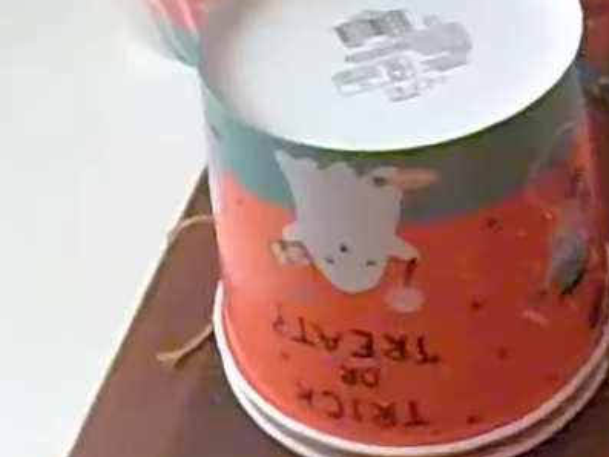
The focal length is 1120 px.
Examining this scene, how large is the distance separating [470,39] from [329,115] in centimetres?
6.2

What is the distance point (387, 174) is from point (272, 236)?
5.3 centimetres

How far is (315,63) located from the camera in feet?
1.25

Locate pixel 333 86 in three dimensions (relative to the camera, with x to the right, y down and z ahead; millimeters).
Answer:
(10, -47, 370)

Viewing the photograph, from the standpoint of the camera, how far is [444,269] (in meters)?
0.36

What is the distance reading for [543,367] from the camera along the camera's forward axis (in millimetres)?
409

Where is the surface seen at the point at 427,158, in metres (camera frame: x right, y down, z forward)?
(0.037, -0.021, 0.338)

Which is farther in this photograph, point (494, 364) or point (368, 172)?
point (494, 364)

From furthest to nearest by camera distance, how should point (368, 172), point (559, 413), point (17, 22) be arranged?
point (17, 22)
point (559, 413)
point (368, 172)

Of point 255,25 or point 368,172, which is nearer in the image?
point 368,172

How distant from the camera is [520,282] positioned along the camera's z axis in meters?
0.38

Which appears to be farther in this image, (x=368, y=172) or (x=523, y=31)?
(x=523, y=31)

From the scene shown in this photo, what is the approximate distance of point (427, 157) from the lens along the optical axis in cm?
33.8

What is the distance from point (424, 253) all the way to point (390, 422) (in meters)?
0.08

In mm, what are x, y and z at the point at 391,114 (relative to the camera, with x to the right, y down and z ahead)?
(27, -36, 351)

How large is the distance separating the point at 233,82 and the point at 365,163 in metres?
0.06

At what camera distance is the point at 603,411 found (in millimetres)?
429

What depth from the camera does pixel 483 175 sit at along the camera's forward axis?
353 mm

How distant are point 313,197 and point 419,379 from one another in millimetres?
83

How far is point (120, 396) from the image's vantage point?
1.546ft

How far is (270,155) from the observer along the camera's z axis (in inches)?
13.71

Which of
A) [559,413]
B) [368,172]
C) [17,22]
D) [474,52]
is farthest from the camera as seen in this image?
[17,22]

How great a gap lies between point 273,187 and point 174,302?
15.9 centimetres
